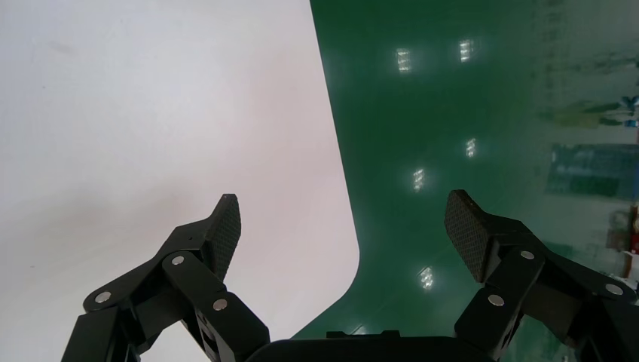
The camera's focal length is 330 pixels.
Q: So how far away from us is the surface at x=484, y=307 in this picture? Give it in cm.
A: 7.8 cm.
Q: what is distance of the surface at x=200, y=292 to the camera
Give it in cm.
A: 8.6 cm.
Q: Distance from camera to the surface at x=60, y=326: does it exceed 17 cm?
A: Yep.
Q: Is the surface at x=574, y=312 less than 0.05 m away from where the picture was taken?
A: Nope.
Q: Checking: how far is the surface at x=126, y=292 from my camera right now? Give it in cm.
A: 8.8 cm.
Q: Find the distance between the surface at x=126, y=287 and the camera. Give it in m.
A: 0.090 m.
